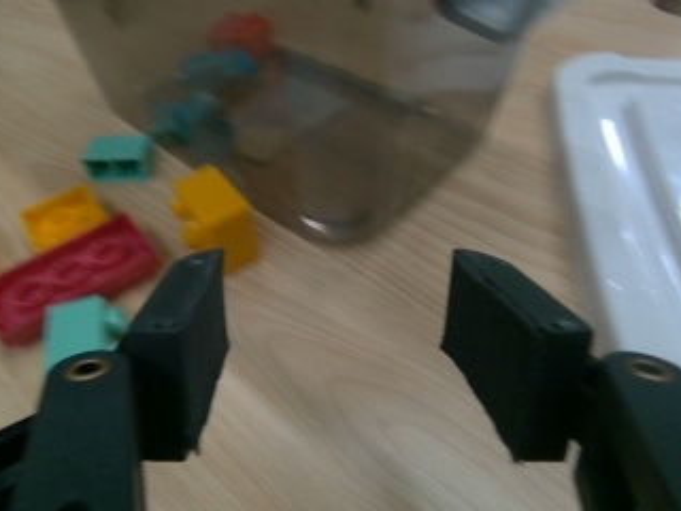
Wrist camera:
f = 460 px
Straight-line distance, pixel (326, 433) to pixel (605, 56)?
1. 10.5 inches 2. 7.2 inches
1
So how far away from us is pixel (643, 41) in this picture?
1. 12.5 inches 2. 21.2 inches 3. 36.0 inches
1
Estimate how far from the lens pixel (326, 433) is.
1. 2.9 inches 2. 5.8 inches
2
Which of the two, pixel (316, 231) or pixel (605, 56), is further from the camera?
1. pixel (316, 231) 2. pixel (605, 56)
2
i need the depth for pixel (388, 403)
1. 6.1 inches 2. 27.1 inches 3. 12.8 inches 4. 57.4 inches
1
how far apart pixel (660, 354) and pixel (316, 231)
1. 3.2 inches 2. 4.9 inches
2
